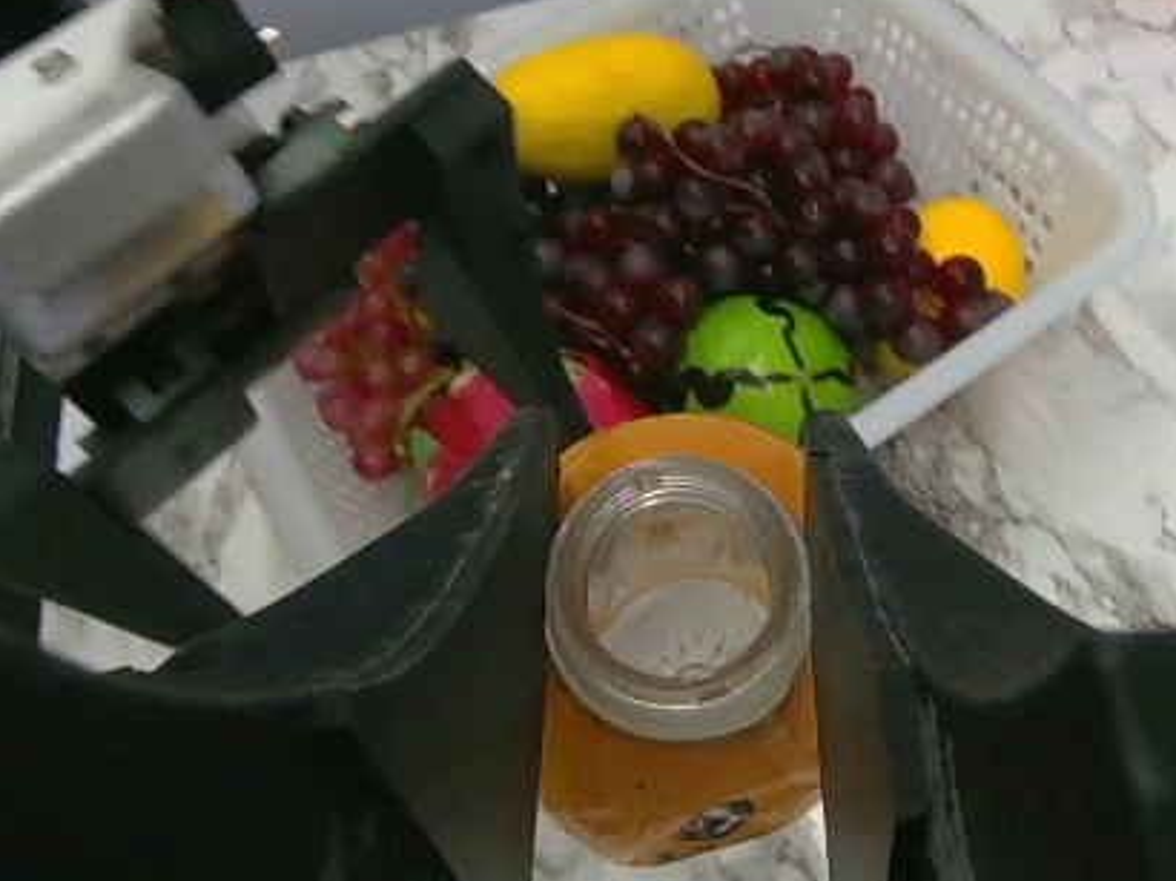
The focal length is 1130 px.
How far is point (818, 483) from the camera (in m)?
0.12
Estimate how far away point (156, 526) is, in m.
0.52
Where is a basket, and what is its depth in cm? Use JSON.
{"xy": [990, 133], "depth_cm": 50.4}
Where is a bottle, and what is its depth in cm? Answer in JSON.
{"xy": [678, 741], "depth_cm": 13.4}
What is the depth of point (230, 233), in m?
0.22
